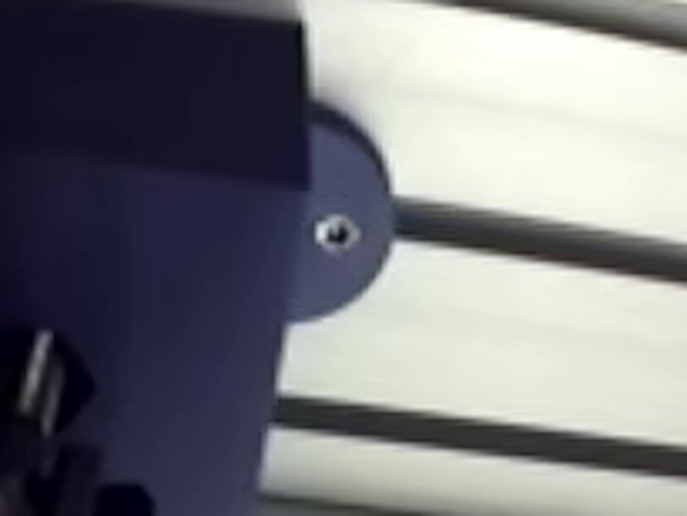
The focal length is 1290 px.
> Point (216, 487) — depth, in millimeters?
197
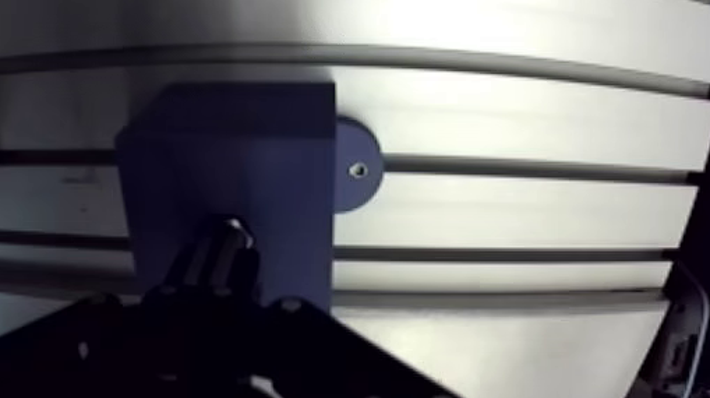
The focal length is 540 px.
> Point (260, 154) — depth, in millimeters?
169
